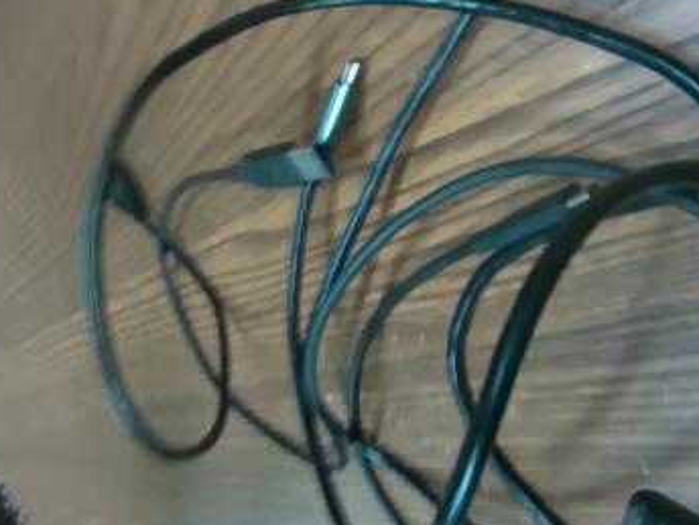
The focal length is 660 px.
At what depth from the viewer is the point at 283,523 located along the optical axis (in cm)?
33.5

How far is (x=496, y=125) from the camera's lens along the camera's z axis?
191mm

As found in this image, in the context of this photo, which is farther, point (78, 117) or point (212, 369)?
point (78, 117)

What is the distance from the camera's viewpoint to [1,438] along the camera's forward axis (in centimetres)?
70.4

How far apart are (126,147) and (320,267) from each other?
141mm

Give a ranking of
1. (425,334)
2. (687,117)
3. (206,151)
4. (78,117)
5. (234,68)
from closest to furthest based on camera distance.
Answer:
1. (687,117)
2. (425,334)
3. (234,68)
4. (206,151)
5. (78,117)

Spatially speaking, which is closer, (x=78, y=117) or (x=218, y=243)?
(x=218, y=243)

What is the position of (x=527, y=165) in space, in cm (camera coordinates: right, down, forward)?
(4.9, -2.7, 18.6)

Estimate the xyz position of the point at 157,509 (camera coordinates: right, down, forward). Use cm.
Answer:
(-13.4, 17.2, 44.8)

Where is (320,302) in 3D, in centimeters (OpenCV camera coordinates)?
(-1.2, 1.5, 25.0)

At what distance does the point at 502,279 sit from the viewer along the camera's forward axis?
204mm

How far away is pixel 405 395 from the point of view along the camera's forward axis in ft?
0.81

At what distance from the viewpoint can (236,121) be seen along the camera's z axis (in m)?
0.27

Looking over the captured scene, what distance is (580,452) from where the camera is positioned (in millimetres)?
202

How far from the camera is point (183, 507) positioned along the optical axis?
417 millimetres

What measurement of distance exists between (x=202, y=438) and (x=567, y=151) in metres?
0.27

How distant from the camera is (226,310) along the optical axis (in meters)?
0.31

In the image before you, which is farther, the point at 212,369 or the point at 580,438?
the point at 212,369

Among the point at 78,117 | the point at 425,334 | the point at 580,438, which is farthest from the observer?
the point at 78,117

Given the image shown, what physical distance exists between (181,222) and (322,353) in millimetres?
101

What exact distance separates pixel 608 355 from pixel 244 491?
0.23m

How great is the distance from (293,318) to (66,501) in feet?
1.48
